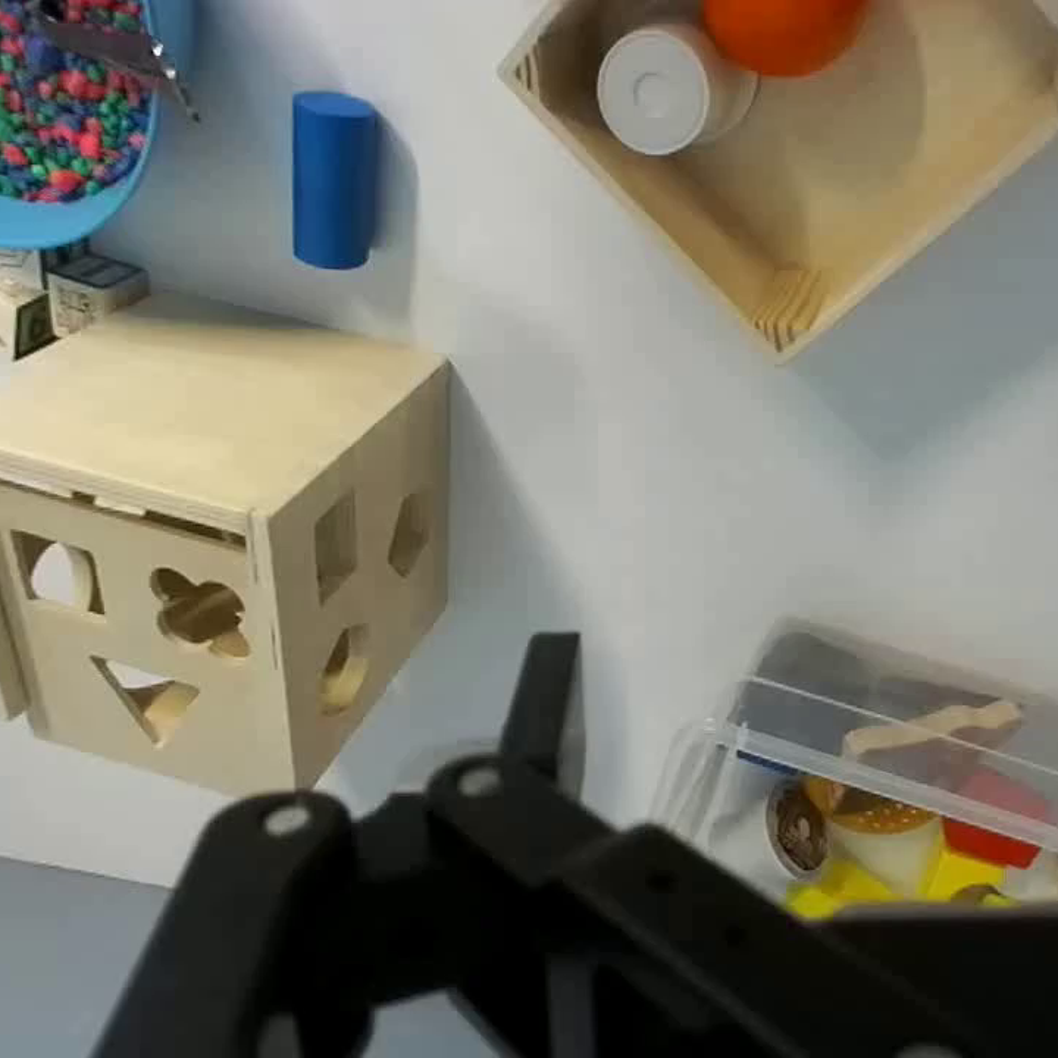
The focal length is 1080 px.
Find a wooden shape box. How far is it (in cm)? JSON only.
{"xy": [202, 457], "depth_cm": 37.6}
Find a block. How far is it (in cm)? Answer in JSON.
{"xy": [5, 306], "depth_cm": 47.6}
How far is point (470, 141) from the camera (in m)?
0.415
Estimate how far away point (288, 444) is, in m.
0.391
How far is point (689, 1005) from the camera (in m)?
0.080
